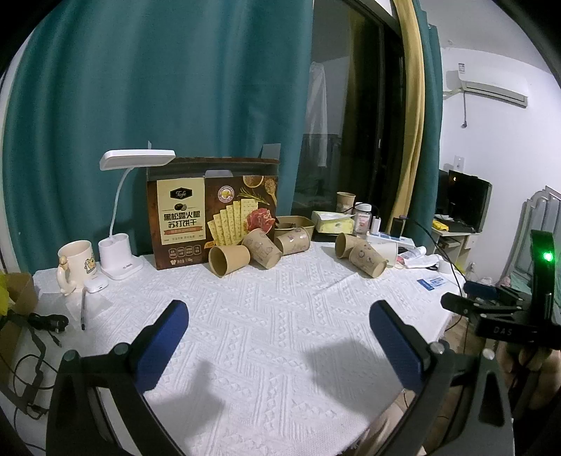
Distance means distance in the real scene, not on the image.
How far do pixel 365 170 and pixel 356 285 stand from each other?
99.3 cm

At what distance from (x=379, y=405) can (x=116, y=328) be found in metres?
0.427

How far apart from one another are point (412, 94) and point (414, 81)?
0.300 ft

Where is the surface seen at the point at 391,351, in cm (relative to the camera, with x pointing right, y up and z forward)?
(5.3, -5.1, 8.0)

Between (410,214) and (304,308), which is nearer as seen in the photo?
(304,308)

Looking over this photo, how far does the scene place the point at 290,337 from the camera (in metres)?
0.328

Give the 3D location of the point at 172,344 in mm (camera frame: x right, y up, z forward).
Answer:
(-52, -52, 88)

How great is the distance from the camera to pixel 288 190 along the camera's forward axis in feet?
2.296

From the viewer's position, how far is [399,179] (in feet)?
3.389

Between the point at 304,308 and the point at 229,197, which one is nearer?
the point at 304,308

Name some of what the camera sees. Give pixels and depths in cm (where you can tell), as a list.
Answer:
- white tablecloth [281, 333]: 33.6 cm
- cracker box [214, 210]: 49.4 cm
- cream mug [75, 261]
- plain cup [228, 260]: 45.7 cm
- white desk lamp [115, 252]: 40.9 cm
- printed cup [262, 247]: 51.2 cm

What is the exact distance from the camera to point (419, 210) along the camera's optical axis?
1049 millimetres

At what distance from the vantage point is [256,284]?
1.532 ft

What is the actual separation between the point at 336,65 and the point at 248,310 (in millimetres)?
1670

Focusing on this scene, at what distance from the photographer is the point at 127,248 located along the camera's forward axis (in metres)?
0.446

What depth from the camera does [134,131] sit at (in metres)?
0.405

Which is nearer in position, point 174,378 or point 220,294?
point 174,378

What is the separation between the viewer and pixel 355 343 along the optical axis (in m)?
0.318
